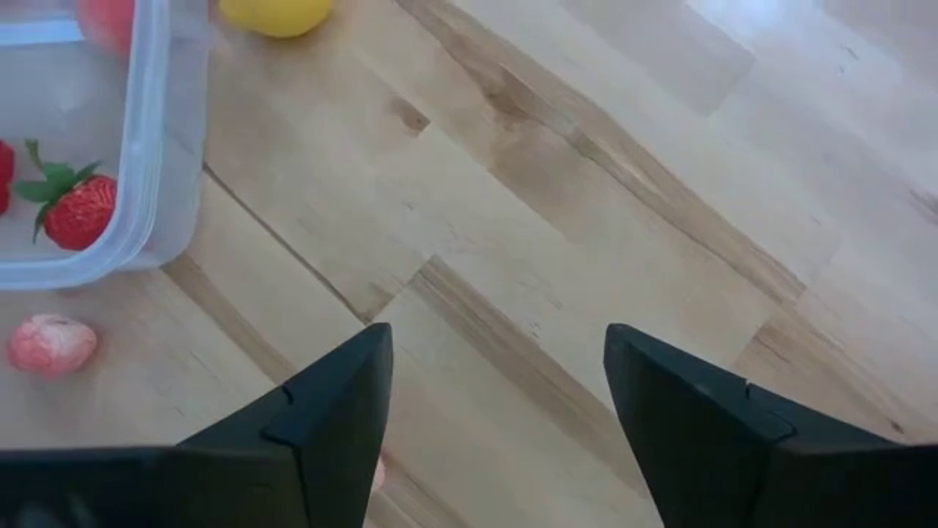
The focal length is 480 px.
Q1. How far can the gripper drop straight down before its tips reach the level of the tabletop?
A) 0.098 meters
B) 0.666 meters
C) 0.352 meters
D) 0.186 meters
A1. A)

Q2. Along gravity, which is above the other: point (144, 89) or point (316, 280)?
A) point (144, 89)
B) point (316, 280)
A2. A)

